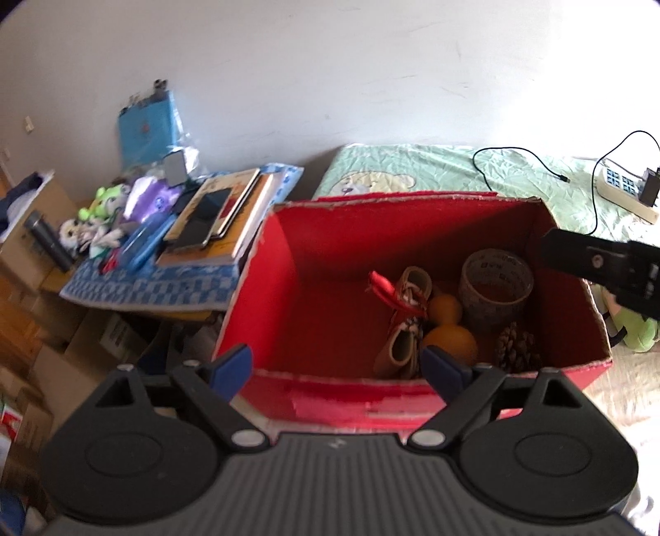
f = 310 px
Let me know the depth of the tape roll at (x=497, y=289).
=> Its depth is about 34.6 cm.
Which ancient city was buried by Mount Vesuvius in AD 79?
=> Pompeii was buried by the eruption of Mount Vesuvius.
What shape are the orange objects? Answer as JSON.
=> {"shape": "round"}
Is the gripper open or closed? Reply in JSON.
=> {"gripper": "open"}
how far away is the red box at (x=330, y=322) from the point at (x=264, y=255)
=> I'd say 11.8 cm.
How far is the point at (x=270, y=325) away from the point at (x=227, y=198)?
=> That's roughly 34.4 cm.
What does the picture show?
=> A black gripper is in front of an open red cardboard box holding a few small items, with a cluttered table to the left and a pale green patterned cloth behind.
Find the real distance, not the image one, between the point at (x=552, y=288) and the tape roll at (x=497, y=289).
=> 10.1 cm
